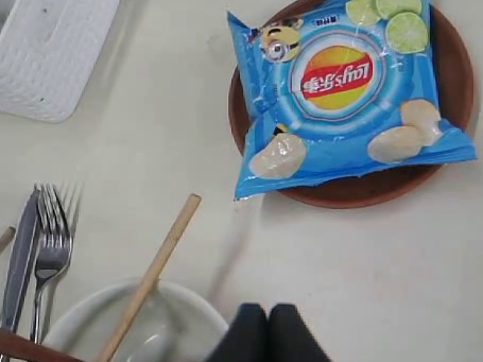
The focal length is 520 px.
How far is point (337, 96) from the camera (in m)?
0.300
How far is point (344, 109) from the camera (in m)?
0.294
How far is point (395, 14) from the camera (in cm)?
30.0
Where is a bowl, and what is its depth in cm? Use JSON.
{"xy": [170, 316], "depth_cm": 31.4}
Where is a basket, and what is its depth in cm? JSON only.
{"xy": [54, 50], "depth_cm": 35.8}
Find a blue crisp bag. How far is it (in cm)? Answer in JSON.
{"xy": [340, 84], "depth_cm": 30.2}
